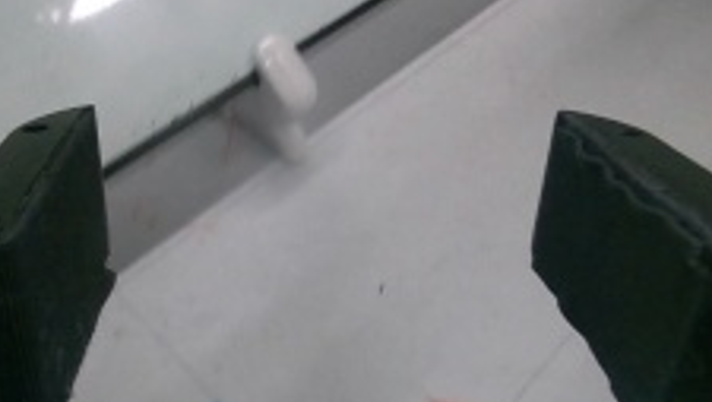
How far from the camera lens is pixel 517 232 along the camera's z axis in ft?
0.68

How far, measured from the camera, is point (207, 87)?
0.585 feet

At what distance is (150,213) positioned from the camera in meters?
0.19

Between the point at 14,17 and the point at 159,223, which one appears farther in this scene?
the point at 159,223

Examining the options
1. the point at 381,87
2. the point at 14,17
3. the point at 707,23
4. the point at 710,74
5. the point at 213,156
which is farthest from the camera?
the point at 707,23

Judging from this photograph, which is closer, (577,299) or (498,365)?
(577,299)

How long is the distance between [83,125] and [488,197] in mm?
142

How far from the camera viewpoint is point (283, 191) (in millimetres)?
203

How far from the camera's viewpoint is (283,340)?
17.4 cm

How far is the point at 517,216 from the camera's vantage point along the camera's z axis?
212 mm

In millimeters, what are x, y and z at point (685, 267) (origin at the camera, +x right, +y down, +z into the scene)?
(38, 8, 84)

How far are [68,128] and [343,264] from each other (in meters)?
0.11

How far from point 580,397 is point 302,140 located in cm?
10.4

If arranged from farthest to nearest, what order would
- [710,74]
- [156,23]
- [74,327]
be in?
[710,74]
[156,23]
[74,327]

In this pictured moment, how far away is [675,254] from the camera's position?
3.38 inches

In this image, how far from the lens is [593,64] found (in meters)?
0.26

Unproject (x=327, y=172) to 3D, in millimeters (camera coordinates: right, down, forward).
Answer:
(-9, -9, 211)

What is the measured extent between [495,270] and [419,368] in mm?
40

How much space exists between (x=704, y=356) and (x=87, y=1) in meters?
0.15

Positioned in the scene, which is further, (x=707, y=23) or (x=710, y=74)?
(x=707, y=23)

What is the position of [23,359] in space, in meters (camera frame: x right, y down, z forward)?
(-0.038, 0.018, 0.074)

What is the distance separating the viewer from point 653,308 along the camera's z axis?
0.09 metres

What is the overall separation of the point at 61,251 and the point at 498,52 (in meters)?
0.20
